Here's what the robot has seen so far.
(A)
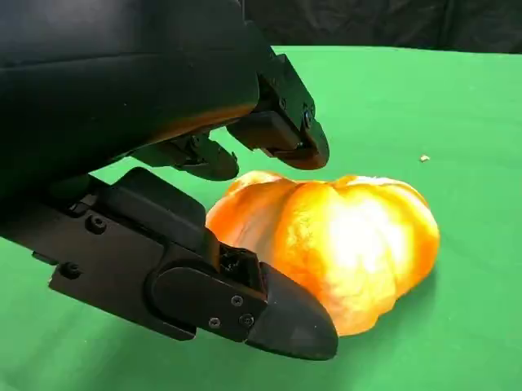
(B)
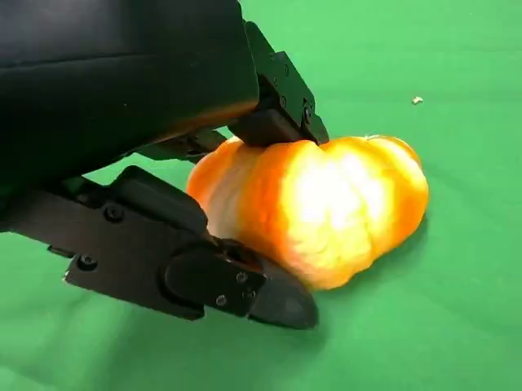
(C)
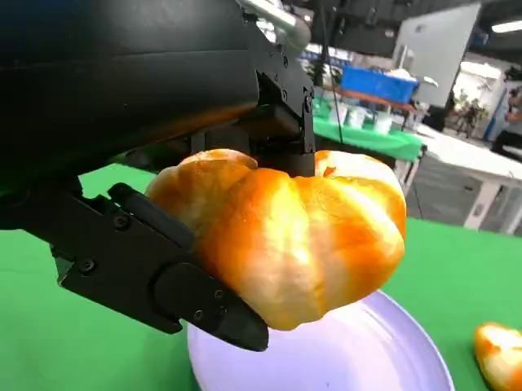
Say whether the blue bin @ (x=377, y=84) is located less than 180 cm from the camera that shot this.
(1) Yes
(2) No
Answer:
1
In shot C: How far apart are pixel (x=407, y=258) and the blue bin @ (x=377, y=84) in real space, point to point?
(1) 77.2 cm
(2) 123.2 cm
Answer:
1
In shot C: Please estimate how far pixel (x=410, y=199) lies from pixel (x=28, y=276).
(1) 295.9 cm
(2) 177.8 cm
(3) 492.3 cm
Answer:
1
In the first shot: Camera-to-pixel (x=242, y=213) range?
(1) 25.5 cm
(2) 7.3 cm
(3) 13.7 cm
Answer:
3
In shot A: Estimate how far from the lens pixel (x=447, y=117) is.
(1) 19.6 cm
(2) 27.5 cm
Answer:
2
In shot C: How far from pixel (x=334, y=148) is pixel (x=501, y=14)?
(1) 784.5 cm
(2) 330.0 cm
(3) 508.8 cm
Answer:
3
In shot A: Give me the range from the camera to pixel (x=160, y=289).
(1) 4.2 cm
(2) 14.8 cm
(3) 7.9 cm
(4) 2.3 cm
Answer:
3
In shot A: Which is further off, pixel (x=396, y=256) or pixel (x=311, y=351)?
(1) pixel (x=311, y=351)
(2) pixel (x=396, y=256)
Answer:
2
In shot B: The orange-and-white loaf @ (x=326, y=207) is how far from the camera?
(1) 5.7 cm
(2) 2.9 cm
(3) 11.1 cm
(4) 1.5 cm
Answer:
3
